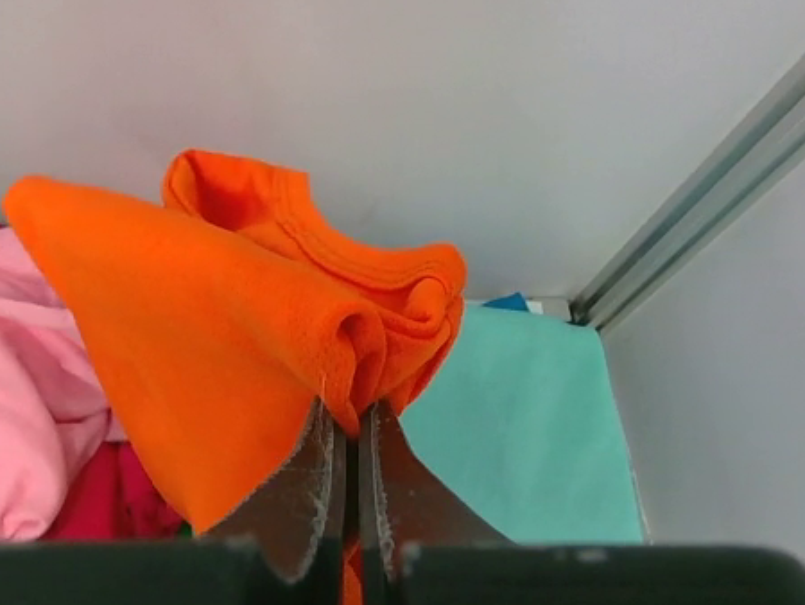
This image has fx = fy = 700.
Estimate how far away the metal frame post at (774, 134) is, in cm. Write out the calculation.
True size ≈ 4.0 cm
Edge pixels: (750, 111), (801, 160)
Apparent size = √((801 − 750)² + (160 − 111)²) = 71 px
Distance = focal length × true size / apparent size = 700 × 4.0 / 71 = 39.4 cm
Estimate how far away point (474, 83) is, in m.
0.377
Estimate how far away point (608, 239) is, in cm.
52.4
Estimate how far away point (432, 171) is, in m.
0.436
